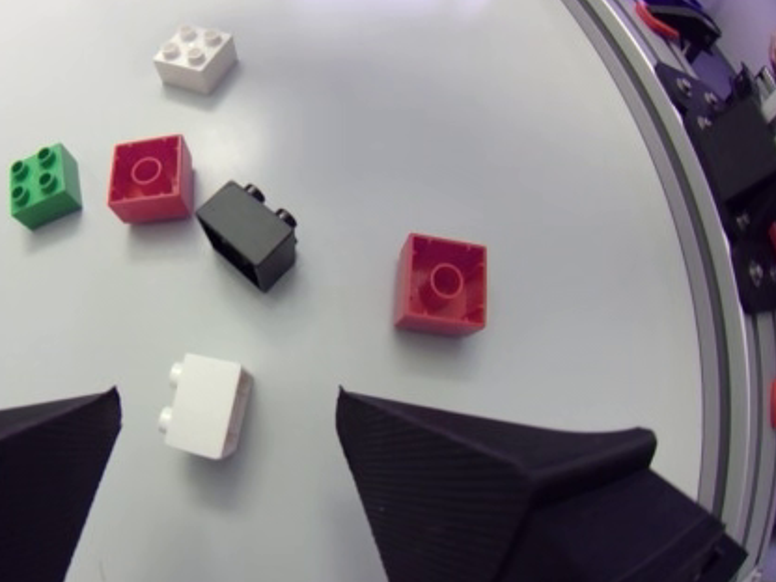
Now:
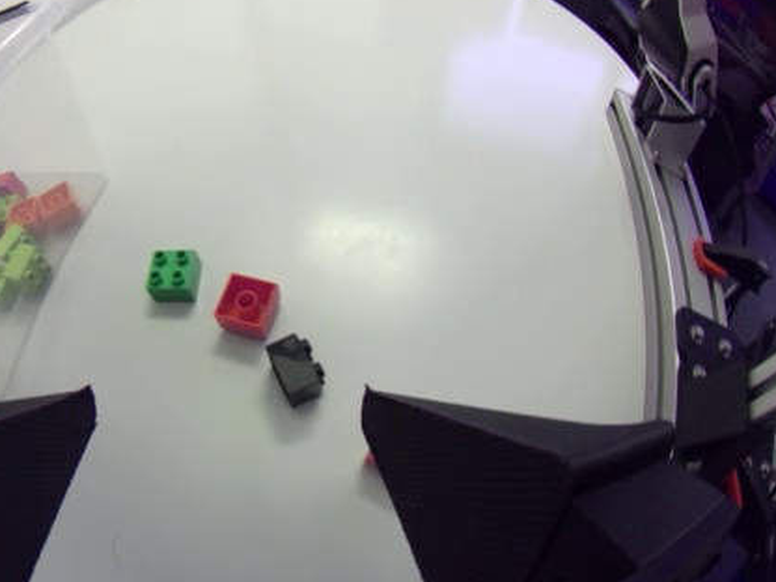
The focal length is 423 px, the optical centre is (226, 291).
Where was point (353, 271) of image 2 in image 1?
[272, 98]
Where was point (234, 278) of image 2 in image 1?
[120, 151]
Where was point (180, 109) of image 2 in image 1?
[8, 24]
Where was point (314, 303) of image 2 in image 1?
[237, 149]
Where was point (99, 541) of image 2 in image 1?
[88, 575]
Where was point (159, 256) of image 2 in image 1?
[17, 168]
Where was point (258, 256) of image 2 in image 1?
[144, 123]
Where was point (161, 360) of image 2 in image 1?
[64, 299]
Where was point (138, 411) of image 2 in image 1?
[60, 379]
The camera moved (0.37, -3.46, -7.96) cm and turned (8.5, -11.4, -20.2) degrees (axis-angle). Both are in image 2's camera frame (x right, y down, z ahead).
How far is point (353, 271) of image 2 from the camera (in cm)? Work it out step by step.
Same point in image 1: (272, 98)
Lens distortion: too large to triangulate
Depth ≈ 27.9 cm
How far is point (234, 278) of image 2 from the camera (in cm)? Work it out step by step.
Same point in image 1: (120, 151)
Lens distortion: too large to triangulate
Depth ≈ 27.1 cm
